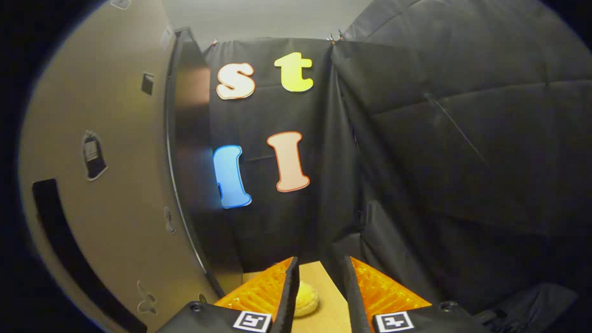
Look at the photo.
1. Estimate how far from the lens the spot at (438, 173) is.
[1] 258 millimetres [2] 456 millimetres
[2]
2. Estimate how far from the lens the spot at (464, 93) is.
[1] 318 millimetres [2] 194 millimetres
[1]
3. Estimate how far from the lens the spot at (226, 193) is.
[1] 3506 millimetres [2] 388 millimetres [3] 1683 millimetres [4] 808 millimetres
[4]
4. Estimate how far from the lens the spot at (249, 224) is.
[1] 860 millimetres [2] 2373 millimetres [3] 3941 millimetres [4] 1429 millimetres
[1]
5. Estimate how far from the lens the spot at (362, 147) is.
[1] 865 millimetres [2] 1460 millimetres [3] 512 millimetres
[1]
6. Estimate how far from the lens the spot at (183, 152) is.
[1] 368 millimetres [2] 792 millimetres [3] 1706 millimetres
[1]
